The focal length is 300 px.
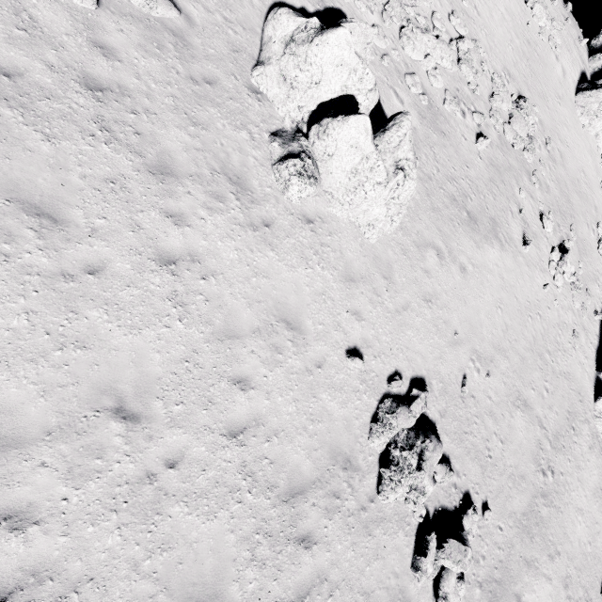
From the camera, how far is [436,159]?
1340cm

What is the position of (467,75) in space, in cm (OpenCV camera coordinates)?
(855, -1160, 1550)

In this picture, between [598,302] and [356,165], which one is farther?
[598,302]

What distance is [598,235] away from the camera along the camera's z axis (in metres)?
22.8

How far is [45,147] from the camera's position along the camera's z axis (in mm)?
5949

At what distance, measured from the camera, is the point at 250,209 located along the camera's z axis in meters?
8.11

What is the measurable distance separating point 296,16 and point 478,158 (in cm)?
1139

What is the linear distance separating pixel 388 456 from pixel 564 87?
1163 inches

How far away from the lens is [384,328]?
1011 centimetres

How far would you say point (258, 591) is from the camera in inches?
257

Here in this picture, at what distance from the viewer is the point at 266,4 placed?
989 cm

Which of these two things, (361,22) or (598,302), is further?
(598,302)

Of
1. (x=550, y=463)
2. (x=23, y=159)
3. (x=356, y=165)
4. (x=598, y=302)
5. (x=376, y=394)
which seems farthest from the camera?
(x=598, y=302)

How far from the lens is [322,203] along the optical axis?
9500 millimetres

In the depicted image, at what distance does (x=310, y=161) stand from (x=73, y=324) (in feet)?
23.3

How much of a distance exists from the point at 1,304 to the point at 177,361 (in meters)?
3.06

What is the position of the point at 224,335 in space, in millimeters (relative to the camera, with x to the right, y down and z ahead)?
(-1820, 815, 7145)

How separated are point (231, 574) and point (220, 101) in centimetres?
1141

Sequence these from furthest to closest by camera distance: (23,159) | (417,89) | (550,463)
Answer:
(550,463) > (417,89) > (23,159)

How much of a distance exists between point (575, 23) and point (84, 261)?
4089 cm

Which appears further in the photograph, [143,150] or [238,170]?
[238,170]

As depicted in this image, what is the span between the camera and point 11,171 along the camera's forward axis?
5.58 meters

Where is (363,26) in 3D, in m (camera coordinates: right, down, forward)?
(1.80, -7.88, 8.65)
